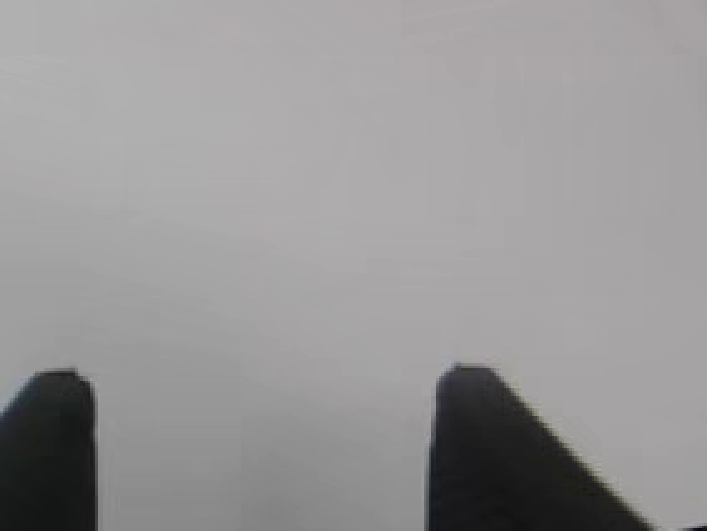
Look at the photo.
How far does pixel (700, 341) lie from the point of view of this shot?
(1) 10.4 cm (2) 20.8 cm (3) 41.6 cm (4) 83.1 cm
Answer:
3
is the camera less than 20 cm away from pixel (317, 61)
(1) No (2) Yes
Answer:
1
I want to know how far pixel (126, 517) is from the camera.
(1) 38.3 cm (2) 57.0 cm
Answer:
1
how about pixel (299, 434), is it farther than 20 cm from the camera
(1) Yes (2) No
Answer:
1
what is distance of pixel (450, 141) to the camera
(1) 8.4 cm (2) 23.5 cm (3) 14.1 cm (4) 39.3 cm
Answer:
4
